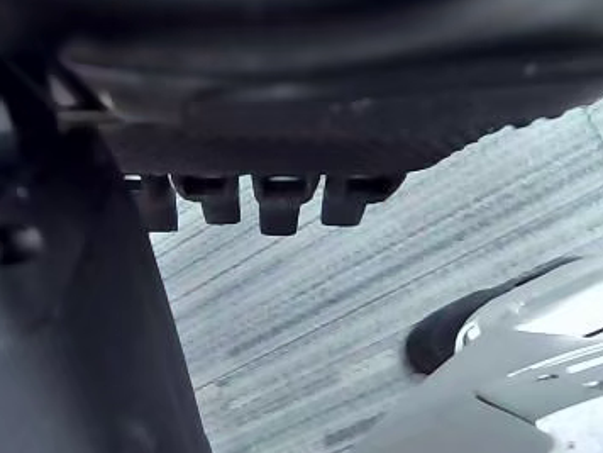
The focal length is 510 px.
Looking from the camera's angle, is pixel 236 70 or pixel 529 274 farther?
pixel 529 274

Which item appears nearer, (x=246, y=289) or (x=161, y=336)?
(x=161, y=336)

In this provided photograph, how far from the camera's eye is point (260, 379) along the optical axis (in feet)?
1.991

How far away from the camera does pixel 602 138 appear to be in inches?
22.38

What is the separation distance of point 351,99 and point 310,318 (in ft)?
1.817

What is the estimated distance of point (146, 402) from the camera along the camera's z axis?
57mm

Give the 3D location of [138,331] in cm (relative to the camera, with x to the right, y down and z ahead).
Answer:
(-2.0, 1.2, 5.8)

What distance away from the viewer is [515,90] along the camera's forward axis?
6.8 centimetres

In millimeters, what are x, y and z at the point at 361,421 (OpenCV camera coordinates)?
(70, 223, 575)

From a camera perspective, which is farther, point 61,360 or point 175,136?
point 175,136

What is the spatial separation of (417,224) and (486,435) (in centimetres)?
49.3

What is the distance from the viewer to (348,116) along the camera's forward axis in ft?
0.226

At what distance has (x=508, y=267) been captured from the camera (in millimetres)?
568

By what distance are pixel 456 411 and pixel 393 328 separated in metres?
0.455

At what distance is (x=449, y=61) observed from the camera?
61mm

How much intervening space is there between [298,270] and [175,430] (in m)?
0.554

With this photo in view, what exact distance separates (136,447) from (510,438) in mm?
81

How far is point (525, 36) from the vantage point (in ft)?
0.196

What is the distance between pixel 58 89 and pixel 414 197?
1.850ft

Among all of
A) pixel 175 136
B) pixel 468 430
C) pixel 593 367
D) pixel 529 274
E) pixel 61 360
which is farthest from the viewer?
pixel 529 274

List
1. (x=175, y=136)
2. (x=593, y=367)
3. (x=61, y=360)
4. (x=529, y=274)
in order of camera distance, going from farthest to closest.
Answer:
1. (x=529, y=274)
2. (x=593, y=367)
3. (x=175, y=136)
4. (x=61, y=360)

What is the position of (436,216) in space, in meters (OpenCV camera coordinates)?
(0.146, -0.009, 0.591)

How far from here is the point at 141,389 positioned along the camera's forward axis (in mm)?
57
